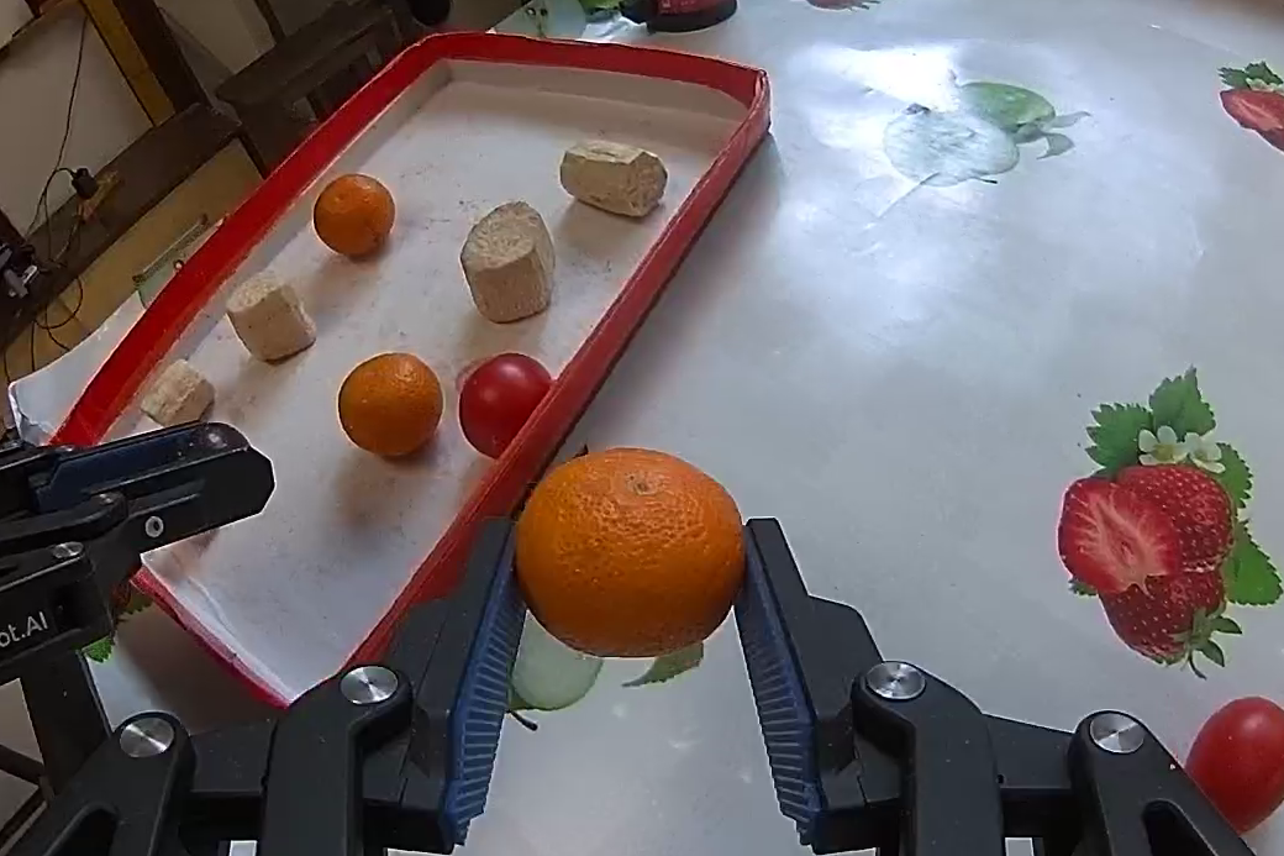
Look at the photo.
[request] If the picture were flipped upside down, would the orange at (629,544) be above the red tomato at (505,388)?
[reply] Yes.
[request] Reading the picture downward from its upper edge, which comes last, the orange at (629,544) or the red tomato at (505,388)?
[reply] The orange.
